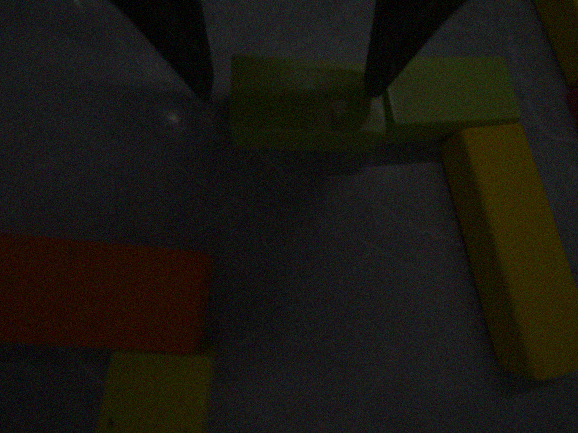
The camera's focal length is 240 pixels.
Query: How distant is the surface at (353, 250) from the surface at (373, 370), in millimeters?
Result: around 43 mm
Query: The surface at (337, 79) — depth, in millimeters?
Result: around 94 mm
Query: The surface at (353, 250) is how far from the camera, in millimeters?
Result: around 99 mm
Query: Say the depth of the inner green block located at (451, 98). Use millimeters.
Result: around 99 mm
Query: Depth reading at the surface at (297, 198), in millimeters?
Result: around 101 mm
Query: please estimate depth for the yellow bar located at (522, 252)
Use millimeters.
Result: around 89 mm
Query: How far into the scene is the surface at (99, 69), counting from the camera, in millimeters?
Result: around 106 mm
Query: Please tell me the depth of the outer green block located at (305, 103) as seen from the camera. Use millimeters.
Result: around 91 mm
